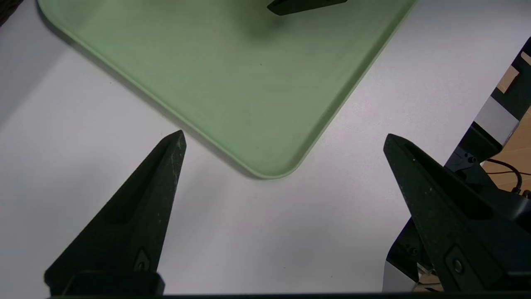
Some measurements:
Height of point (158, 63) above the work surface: 0 millimetres
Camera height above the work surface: 257 millimetres
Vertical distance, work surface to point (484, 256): 201 millimetres
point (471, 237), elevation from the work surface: 197 millimetres
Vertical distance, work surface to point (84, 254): 184 millimetres
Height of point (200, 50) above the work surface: 0 millimetres
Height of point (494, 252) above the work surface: 202 millimetres
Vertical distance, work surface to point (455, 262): 190 millimetres
